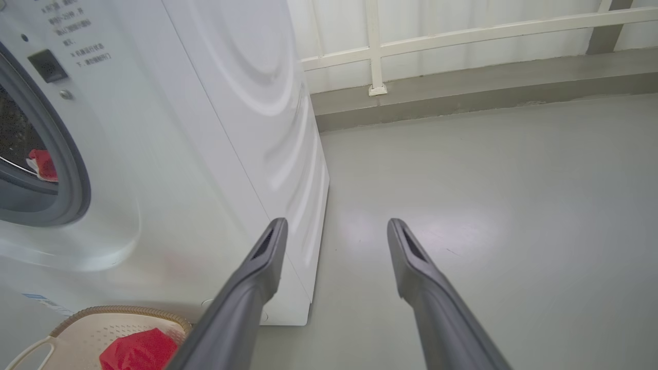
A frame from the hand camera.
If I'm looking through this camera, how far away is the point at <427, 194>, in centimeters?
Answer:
I'd estimate 62.4 centimeters.
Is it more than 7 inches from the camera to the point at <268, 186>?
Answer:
yep
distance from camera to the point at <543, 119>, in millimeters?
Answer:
The depth is 749 millimeters.
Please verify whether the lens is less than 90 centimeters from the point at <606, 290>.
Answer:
yep
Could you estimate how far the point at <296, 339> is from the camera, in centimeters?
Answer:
Roughly 42.9 centimeters from the viewpoint.
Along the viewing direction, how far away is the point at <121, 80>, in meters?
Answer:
0.165 meters.
